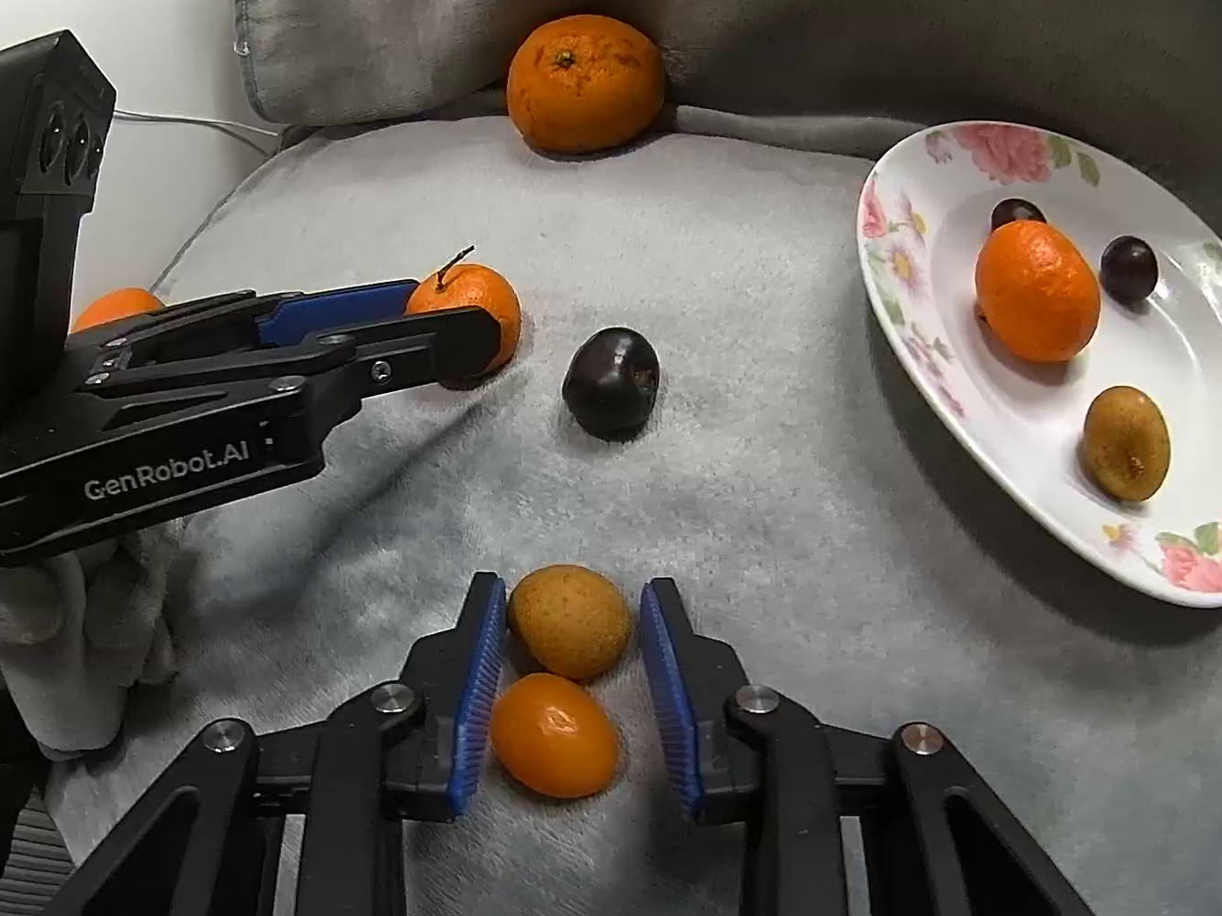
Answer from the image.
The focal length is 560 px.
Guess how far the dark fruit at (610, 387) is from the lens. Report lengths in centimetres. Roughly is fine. 14
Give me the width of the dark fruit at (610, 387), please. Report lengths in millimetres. 24
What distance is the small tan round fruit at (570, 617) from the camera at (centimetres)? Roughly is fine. 11
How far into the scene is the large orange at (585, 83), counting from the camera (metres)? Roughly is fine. 0.20
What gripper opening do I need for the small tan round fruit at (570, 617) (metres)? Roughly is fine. 0.03
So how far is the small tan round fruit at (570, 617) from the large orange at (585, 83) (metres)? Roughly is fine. 0.20
